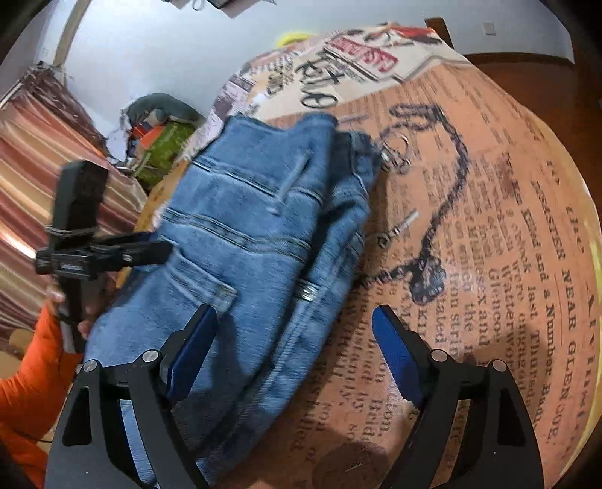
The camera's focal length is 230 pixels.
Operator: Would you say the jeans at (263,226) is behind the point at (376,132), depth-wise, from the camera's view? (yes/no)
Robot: no
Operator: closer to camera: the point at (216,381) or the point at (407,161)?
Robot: The point at (216,381) is closer.
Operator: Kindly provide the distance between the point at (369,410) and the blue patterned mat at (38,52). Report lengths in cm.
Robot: I'd need a view that shows the blue patterned mat, and this one doesn't.
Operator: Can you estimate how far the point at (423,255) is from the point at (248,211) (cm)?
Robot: My estimate is 11.7 centimetres.
